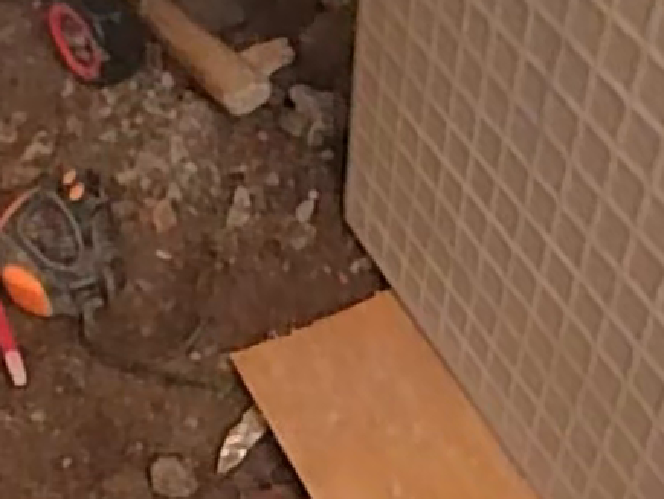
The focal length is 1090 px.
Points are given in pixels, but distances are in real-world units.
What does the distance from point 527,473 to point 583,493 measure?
42 millimetres

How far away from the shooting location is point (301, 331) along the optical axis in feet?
2.319

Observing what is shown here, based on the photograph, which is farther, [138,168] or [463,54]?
[138,168]

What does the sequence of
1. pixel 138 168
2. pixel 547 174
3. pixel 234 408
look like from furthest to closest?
pixel 138 168
pixel 234 408
pixel 547 174

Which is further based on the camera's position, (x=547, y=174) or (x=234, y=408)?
(x=234, y=408)

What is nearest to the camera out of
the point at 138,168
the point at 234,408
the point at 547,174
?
the point at 547,174

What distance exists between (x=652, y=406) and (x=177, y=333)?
0.356 metres

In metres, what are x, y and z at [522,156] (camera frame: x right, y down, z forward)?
(0.091, -0.044, 0.519)

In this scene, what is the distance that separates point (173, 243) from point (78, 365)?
110mm

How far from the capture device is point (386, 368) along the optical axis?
67.4 centimetres

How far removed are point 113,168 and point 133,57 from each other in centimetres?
9.7

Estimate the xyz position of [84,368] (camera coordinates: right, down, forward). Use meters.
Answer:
(-0.155, 0.077, 0.711)

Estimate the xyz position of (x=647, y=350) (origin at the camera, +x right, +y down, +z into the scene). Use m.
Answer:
(0.137, 0.043, 0.462)

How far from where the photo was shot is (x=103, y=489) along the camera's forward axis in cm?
66.5

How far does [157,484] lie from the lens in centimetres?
66.3

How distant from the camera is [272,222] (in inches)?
30.37

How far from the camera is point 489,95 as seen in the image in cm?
53.6

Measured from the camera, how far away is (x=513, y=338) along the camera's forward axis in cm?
58.0

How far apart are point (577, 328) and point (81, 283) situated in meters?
0.360

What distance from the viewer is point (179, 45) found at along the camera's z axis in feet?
2.754

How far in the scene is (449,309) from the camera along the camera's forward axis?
644 mm

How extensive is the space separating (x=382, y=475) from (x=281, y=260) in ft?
0.614

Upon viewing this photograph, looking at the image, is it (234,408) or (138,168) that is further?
(138,168)
